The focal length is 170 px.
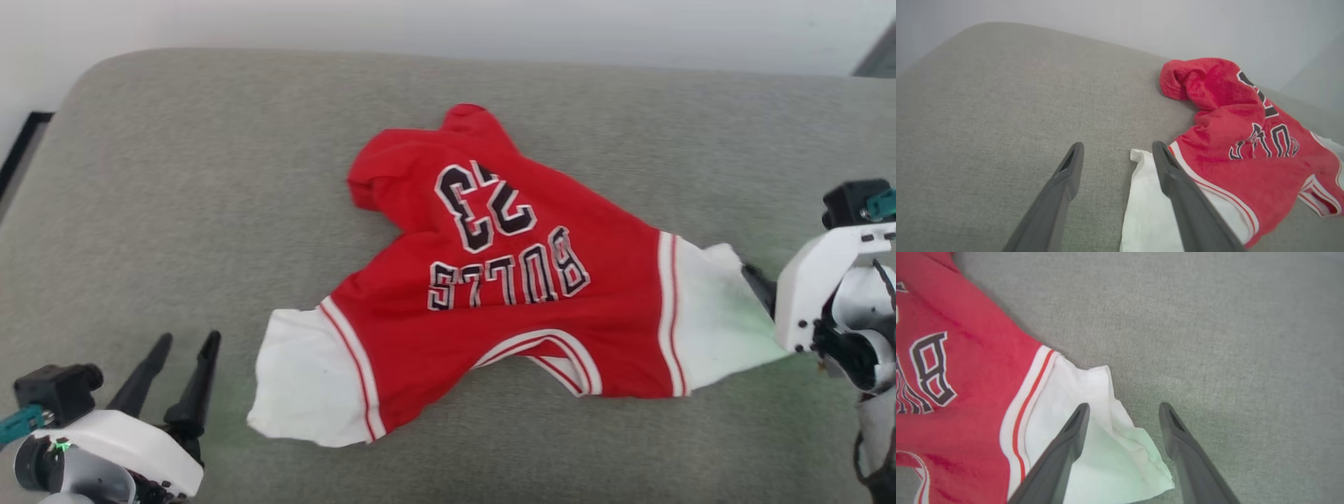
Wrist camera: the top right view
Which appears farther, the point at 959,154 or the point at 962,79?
the point at 962,79

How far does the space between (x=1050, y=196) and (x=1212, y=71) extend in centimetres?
27.6

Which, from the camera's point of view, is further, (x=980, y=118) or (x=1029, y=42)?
(x=1029, y=42)

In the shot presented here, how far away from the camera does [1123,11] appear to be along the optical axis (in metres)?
0.473

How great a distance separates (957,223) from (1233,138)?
288 mm

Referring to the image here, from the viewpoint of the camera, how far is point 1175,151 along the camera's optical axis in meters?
0.200

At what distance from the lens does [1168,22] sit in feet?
1.628

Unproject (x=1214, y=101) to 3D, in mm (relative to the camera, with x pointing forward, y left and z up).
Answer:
(256, -144, 33)

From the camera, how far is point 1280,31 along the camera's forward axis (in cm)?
51.3

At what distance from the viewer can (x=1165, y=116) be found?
0.255 m

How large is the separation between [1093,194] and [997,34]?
0.358 meters

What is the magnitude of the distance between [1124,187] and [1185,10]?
51.8cm

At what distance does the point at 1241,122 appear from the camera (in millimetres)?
214

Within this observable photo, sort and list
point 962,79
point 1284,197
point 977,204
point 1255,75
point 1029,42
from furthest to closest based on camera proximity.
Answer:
1. point 1255,75
2. point 1029,42
3. point 962,79
4. point 1284,197
5. point 977,204

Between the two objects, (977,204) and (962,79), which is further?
(962,79)

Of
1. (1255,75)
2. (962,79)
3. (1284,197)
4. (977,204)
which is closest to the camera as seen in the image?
(977,204)

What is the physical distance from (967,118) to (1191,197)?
9.31 inches

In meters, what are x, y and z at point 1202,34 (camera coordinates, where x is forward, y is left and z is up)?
(0.521, -0.257, 0.278)

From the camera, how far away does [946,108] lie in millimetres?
192

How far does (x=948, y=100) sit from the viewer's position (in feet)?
0.658

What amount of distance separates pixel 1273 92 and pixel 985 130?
653 millimetres

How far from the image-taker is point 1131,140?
0.214 m

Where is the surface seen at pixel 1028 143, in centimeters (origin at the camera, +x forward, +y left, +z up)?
(18.5, 9.8, -2.2)
